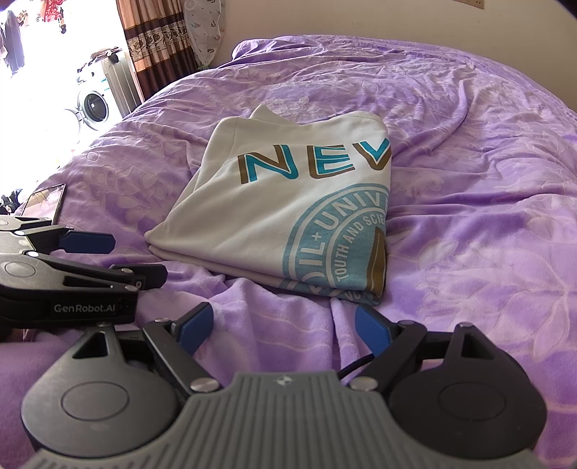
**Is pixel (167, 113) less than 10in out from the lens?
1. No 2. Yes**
1

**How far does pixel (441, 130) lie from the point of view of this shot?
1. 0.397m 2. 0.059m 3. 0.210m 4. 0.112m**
1

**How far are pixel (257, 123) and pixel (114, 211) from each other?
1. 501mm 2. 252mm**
2

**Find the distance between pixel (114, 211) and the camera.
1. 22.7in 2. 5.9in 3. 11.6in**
3

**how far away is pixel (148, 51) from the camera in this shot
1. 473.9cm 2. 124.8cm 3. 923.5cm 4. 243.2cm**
2

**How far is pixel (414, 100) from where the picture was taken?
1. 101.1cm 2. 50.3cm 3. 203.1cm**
2

